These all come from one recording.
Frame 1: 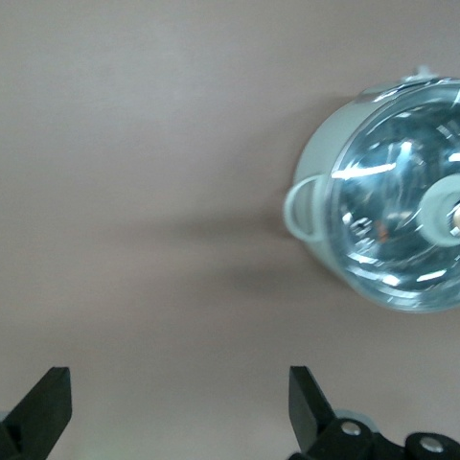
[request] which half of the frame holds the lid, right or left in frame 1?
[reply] right
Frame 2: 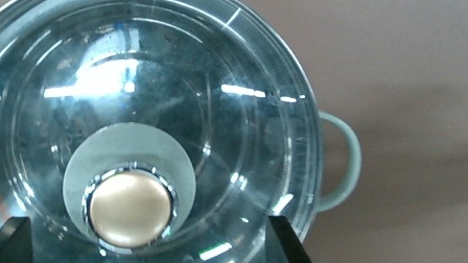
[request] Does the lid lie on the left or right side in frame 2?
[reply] left
